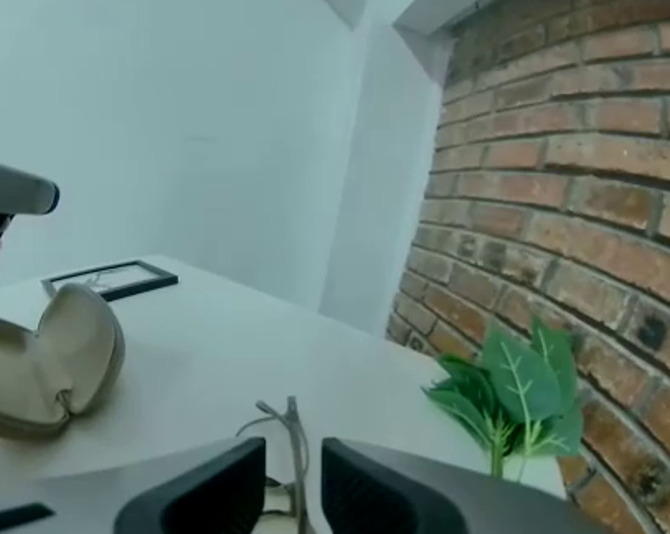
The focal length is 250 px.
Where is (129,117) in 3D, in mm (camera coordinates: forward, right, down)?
(515, -532, -443)

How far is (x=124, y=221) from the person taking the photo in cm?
56.7

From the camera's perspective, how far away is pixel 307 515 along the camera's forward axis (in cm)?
9.6

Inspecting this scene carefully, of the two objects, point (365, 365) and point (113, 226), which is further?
point (113, 226)

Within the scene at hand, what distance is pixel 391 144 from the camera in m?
0.59

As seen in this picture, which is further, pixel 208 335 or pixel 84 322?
pixel 208 335

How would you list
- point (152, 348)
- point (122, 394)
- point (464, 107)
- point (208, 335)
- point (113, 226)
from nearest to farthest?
point (122, 394) → point (152, 348) → point (208, 335) → point (464, 107) → point (113, 226)

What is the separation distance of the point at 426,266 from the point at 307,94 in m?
0.55

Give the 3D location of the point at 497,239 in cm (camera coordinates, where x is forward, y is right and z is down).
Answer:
(39.6, 27.0, -5.2)

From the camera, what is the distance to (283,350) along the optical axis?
0.26 metres

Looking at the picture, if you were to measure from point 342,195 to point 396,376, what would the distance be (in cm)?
43.9

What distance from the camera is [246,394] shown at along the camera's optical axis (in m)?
0.18

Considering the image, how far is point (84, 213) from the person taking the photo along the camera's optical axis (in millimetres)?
522

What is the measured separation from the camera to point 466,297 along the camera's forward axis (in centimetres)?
44.0

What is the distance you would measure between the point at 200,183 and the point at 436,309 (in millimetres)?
659

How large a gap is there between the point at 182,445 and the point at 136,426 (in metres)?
0.04

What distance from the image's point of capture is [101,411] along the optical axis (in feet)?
0.38

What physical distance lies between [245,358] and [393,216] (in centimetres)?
51.0

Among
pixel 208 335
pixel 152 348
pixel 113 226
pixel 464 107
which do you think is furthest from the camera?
pixel 113 226

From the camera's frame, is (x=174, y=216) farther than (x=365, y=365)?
Yes

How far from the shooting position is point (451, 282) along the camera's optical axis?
48.4 cm

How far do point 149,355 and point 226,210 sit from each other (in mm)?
531

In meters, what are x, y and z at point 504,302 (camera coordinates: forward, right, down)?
(0.362, 0.266, 0.046)
